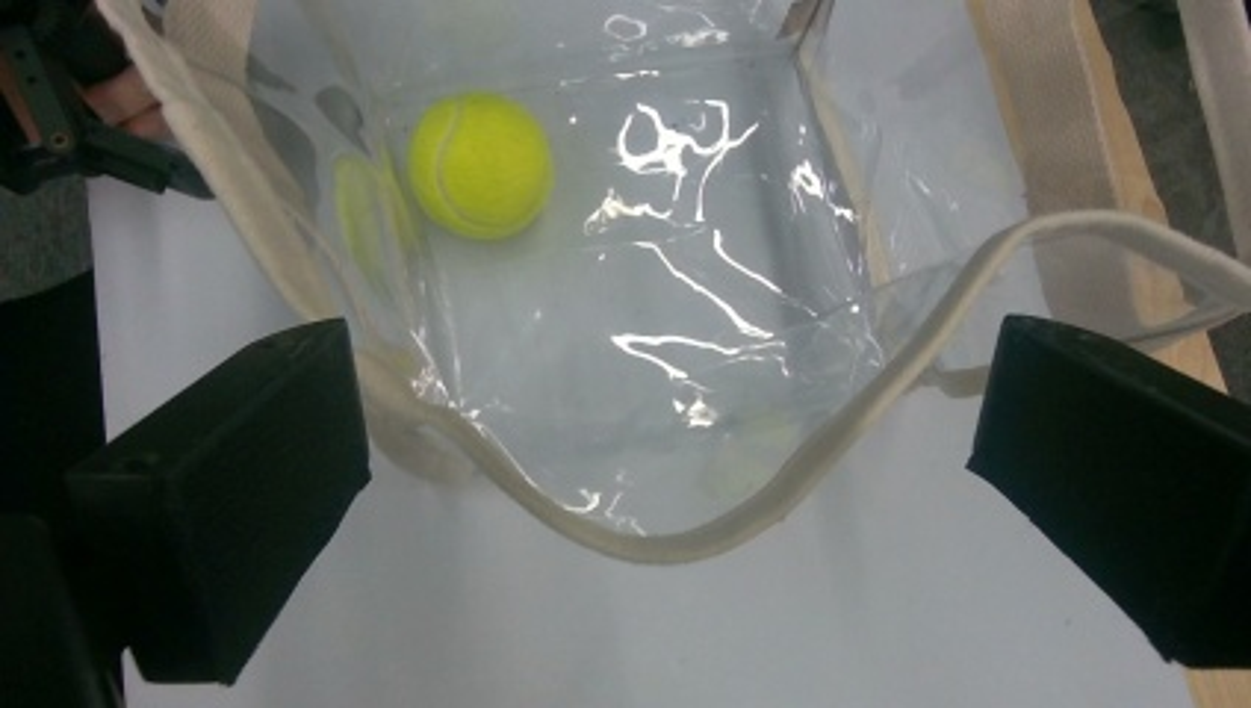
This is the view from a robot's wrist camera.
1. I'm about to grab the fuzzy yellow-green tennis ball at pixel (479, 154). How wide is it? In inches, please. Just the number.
2.5
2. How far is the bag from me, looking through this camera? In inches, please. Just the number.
13.5
